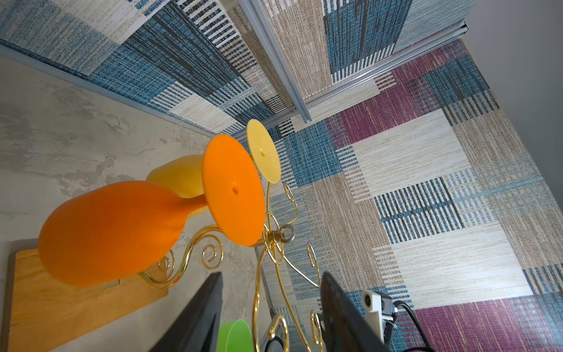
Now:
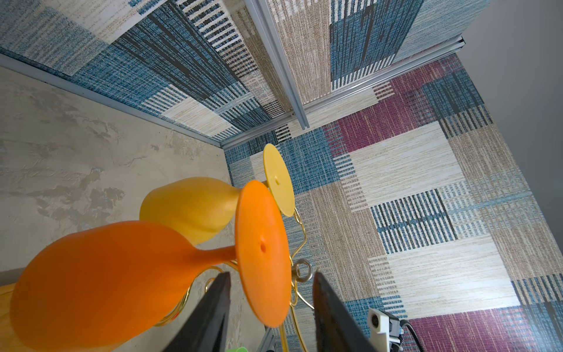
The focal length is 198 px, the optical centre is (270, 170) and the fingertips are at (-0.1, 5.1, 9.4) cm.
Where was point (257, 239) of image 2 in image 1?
[229, 183]
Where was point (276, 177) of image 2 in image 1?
[262, 149]
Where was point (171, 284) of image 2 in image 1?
[162, 226]
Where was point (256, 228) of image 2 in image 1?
[227, 174]
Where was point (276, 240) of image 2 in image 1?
[250, 186]
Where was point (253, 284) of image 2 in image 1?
[225, 218]
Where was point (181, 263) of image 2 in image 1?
[170, 209]
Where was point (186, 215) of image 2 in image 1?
[182, 183]
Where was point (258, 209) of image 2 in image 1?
[229, 159]
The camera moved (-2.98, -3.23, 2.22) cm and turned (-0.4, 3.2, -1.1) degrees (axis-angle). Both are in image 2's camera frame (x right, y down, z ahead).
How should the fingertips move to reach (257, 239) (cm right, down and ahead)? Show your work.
Match in image 1: (229, 183)
Lens distortion: small
With the camera's turn undone = (229, 183) rotated by (0.4, -3.2, 1.1) degrees = (217, 181)
Shift in y = 181 - 239 = -58 px
Pixels from centre = 181 - 170 = 11 px
Depth = (focal length * move down - pixels from centre * move ahead) / shift = (198 * (-3.23) - 11 * 2.22) / (-58) = (-639.54 - 24.42) / (-58) = -663.96 / (-58) = 11.4 cm
Right of the camera ≈ -0.7 cm
Down from the camera ≈ 3.7 cm
Offset = (right, down, depth) - fingertips = (-0.7, 3.7, 11.4) - (-0.1, 5.1, 9.4) = (-0.6, -1.4, 2.0) cm
Would closing now pinch that exact spot? no
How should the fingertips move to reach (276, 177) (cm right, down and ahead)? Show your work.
Match in image 1: (262, 149)
Lens distortion: small
With the camera's turn undone = (262, 149) rotated by (0.4, -3.2, 1.1) degrees = (251, 147)
Shift in y = 147 - 177 = -30 px
Pixels from centre = 147 - 170 = -23 px
Depth = (focal length * move down - pixels from centre * move ahead) / shift = (198 * (-3.23) - (-23) * 2.22) / (-30) = (-639.54 - (-51.06)) / (-30) = -588.48 / (-30) = 19.6 cm
Right of the camera = (x - centre x) * depth / focal length = (276 - 270) * 19.6 / 198 = 0.6 cm
Down from the camera = (y - centre y) * depth / focal length = (177 - 170) * 19.6 / 198 = 0.7 cm
Offset = (right, down, depth) - fingertips = (0.6, 0.7, 19.6) - (-0.1, 5.1, 9.4) = (0.7, -4.4, 10.2) cm
Would closing now pinch that exact spot? no
